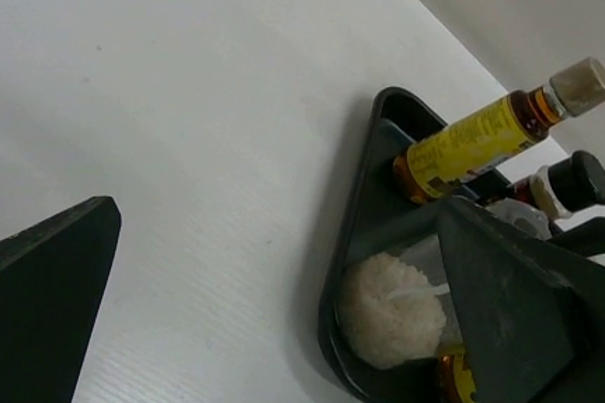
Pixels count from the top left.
> Check whether the width of the black cap @ (579,179) is under 2 cm. True or false?
False
> Measure how far the amber yellow-labelled bottle @ (435,164) and the black cap @ (579,179) are from each other. Answer in cm.
~9 cm
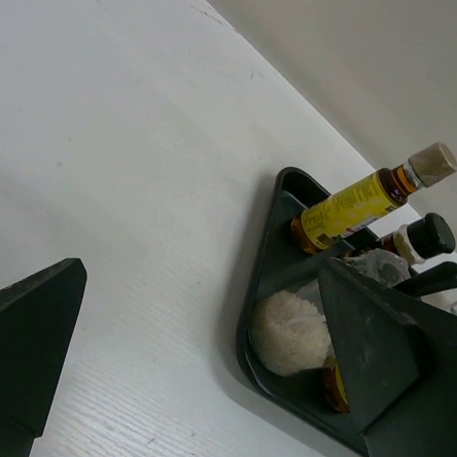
> Check whether the width of the amber yellow-labelled bottle @ (370,199) is under 8.3 cm. True or false?
True
> Measure how far the black cap @ (431,238) and the amber yellow-labelled bottle @ (370,199) are from each other. Answer in cm.
~7 cm
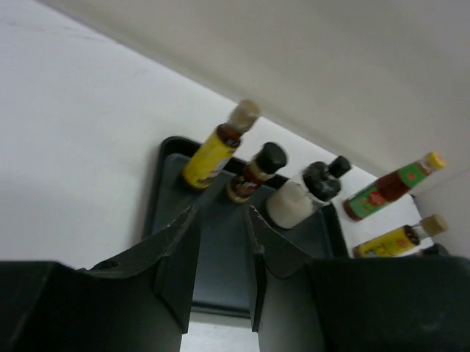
> Measure how far the black cap @ (272,158) and the tray @ (221,286) are from each other. Answer in cm.
~17 cm
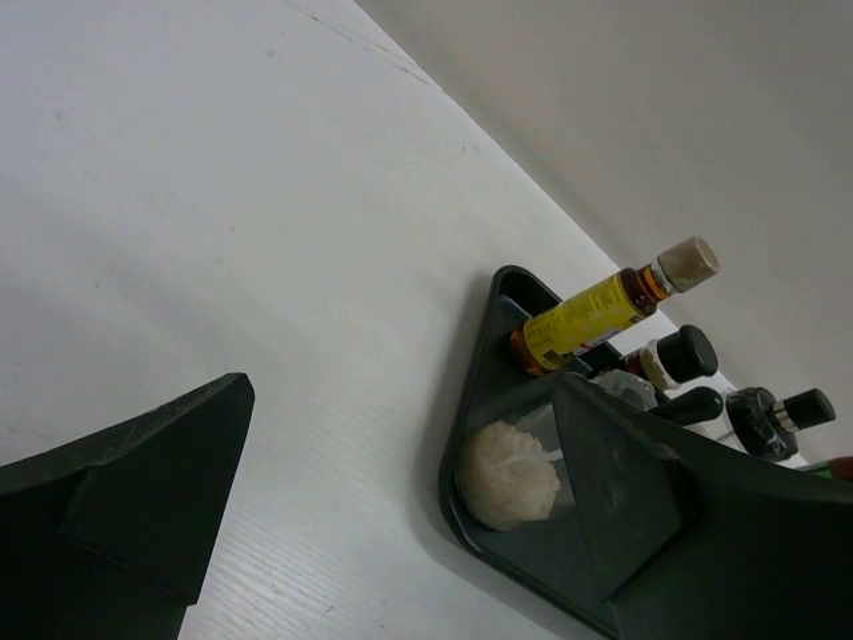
> Measure how far the black cap @ (685,352) and the amber yellow-labelled bottle @ (584,320) are from each other. Answer in cm.
~8 cm
